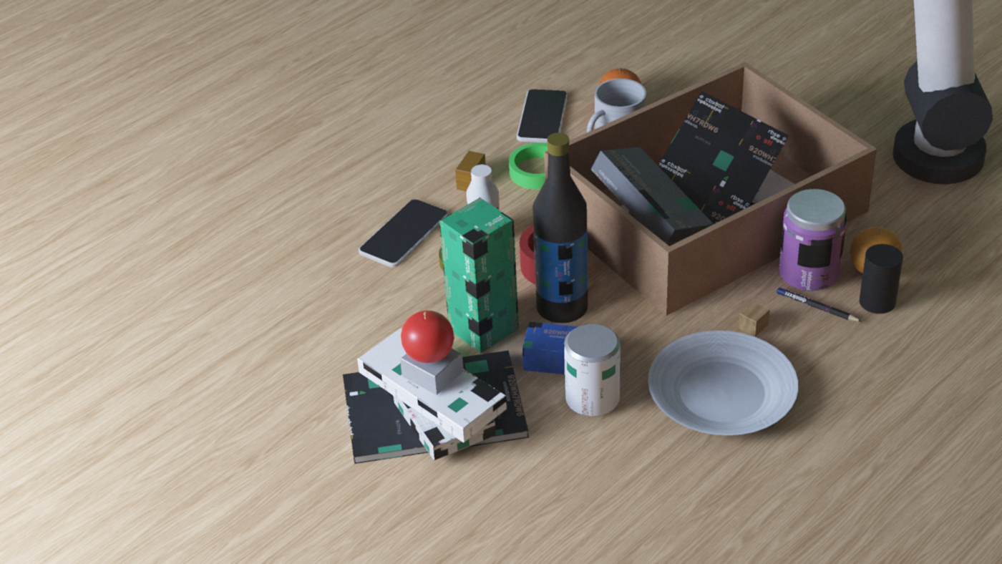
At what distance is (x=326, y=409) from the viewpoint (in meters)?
2.24

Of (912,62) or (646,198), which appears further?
(912,62)

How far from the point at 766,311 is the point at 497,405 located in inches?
17.00

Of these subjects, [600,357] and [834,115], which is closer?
[600,357]

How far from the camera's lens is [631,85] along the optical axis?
2.67 meters

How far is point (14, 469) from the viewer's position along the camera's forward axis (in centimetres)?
217.9

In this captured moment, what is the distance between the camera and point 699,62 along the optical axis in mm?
2847

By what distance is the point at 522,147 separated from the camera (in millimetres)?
2638

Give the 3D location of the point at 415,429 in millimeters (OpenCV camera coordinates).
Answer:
(-114, 197, 2169)

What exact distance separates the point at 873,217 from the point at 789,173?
161 millimetres

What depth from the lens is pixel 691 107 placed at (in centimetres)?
259.7

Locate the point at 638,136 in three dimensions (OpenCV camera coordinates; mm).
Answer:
(218, -230, 2559)

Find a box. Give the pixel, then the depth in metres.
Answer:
[443,409], 2.135 metres

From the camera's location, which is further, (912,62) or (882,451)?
(912,62)

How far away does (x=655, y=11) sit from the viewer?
9.780 ft

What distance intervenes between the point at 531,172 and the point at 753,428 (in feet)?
2.20

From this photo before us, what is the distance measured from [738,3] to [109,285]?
1.27m

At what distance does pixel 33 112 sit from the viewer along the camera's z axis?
2818 millimetres
